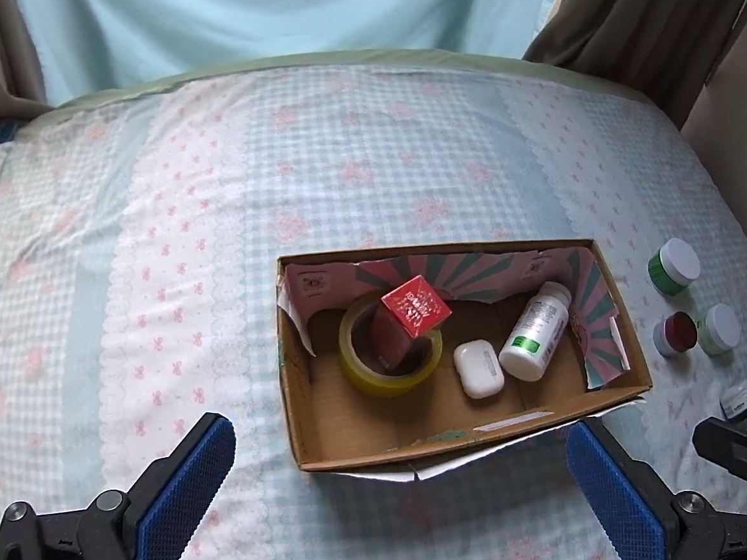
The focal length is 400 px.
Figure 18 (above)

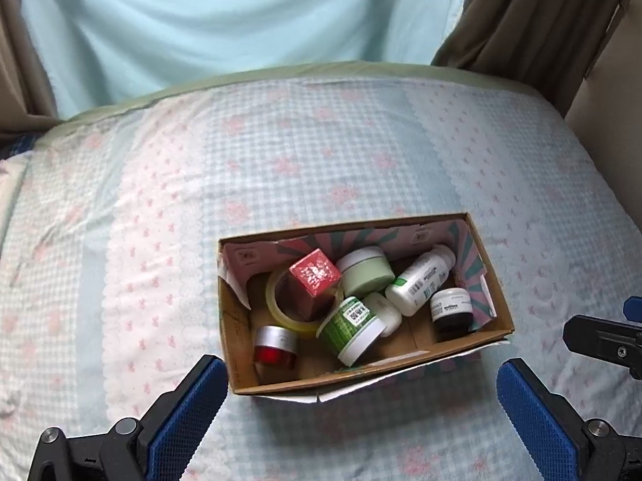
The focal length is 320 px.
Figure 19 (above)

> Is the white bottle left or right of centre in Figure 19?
Right.
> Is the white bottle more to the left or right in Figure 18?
Right.
